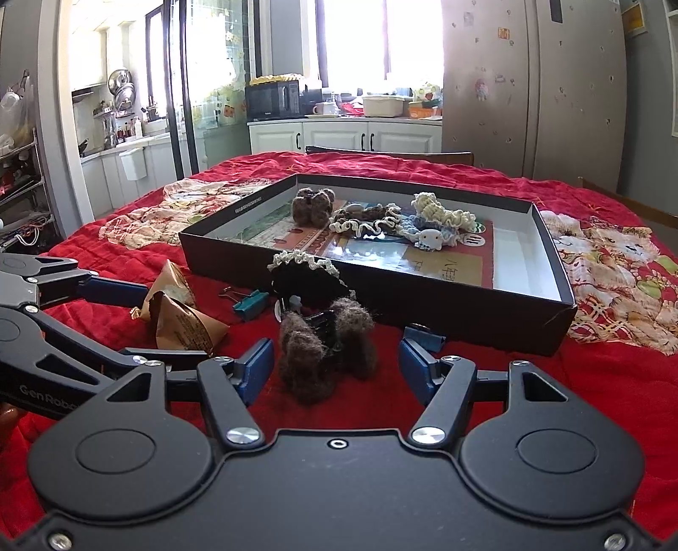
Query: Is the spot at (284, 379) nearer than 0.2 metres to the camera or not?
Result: Yep
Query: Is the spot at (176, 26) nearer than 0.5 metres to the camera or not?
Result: Nope
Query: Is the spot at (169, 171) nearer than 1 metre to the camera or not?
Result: Nope
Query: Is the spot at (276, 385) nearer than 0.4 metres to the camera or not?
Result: Yep
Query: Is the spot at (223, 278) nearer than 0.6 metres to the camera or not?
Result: Yep
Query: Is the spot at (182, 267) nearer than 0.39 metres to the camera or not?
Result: Yep
